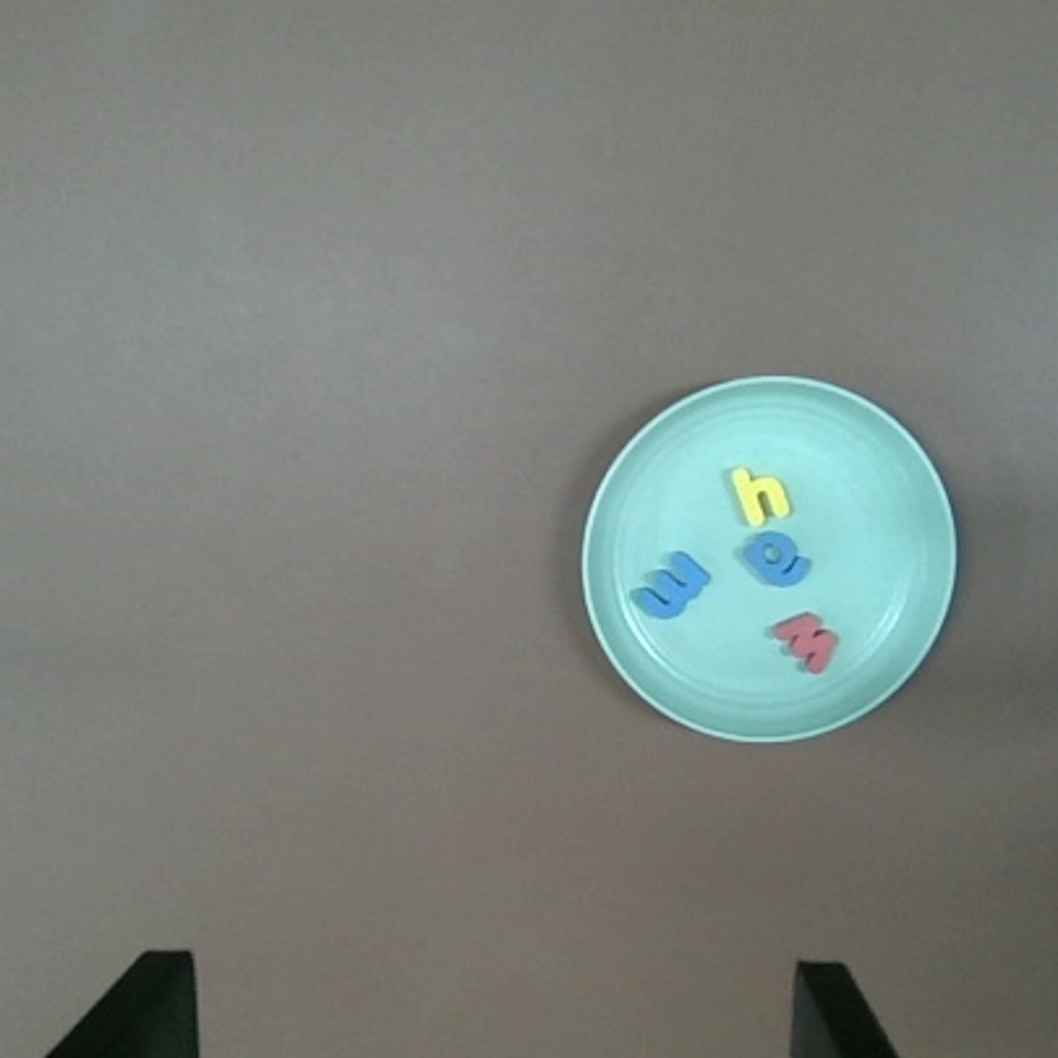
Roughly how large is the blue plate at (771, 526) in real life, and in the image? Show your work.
Actual span ≈ 19.8 cm
Edges: (638, 690), (901, 428)
Apparent span = √((901 - 638)² + (690 - 428)²) = 371 px
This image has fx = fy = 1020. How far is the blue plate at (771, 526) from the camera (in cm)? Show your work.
Distance = focal length · actual span / apparent span = 1020 · 19.8 / 371 = 54.4 cm
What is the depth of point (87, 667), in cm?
61.1
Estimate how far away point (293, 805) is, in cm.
62.2
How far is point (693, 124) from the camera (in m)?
0.525
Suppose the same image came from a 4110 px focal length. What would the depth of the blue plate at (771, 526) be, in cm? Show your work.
Distance = focal length · actual span / apparent span = 4110 · 19.8 / 371 = 219.3 cm
